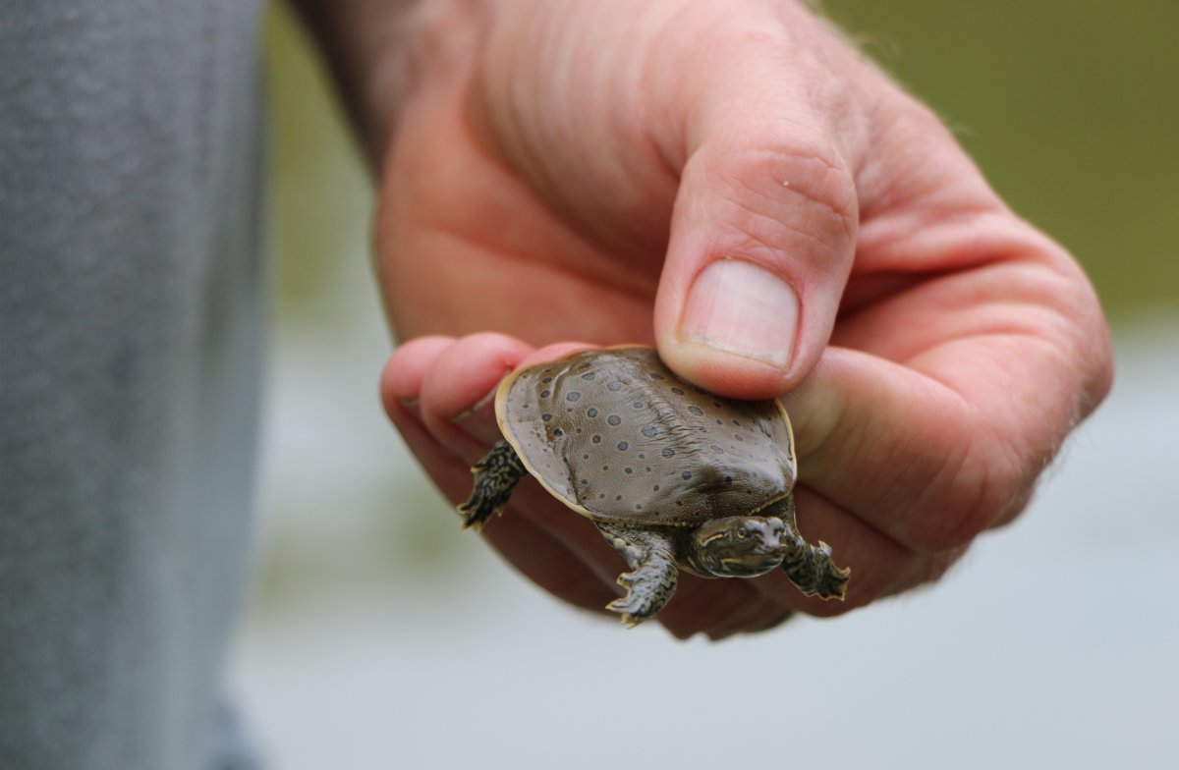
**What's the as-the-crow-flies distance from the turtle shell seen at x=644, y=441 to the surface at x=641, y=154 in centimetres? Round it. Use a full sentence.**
The Euclidean distance from the turtle shell seen at x=644, y=441 to the surface at x=641, y=154 measures 5 centimetres.

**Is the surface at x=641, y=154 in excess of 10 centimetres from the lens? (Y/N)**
Y

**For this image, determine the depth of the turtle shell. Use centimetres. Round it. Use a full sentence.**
From the lens, the turtle shell is about 23 centimetres away.

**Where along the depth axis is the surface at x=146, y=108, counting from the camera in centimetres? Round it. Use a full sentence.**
Seen from the camera, the surface at x=146, y=108 lies at a depth of 26 centimetres.

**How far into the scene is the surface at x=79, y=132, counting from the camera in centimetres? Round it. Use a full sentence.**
As far as I can tell, the surface at x=79, y=132 is 24 centimetres from the camera.

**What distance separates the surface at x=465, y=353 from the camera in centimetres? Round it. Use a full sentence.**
In this image, the depth of the surface at x=465, y=353 is roughly 24 centimetres.

